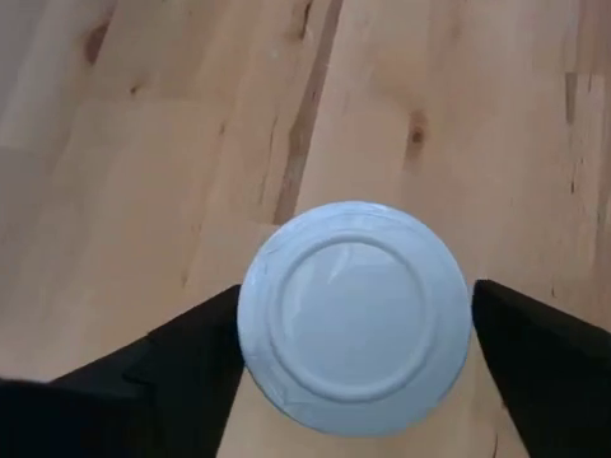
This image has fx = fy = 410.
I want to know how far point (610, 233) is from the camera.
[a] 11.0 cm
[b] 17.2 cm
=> [b]
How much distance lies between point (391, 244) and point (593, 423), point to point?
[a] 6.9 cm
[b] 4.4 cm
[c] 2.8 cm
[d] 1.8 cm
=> [b]
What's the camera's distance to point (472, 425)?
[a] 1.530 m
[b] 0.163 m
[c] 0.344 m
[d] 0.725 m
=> [b]
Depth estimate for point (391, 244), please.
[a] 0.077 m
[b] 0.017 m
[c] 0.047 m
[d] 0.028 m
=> [a]
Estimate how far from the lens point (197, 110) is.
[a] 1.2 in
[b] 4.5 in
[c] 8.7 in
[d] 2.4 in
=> [c]
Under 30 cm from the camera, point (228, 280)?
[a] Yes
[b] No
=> [a]
